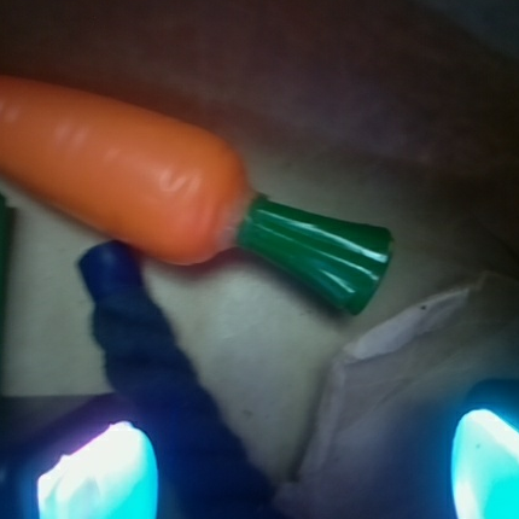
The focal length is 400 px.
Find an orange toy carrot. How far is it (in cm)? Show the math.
Location: (145, 176)
Edges: (118, 238), (174, 119)
Apparent span = sqrt((174 - 118)**2 + (238 - 119)**2) = 132 px
True span ~ 2.6 cm
Distance = focal length * true span / apparent span = 400 * 2.6 / 132 = 7.9 cm
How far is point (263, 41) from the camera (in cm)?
7.9
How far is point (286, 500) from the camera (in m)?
0.082
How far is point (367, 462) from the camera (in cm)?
8.9
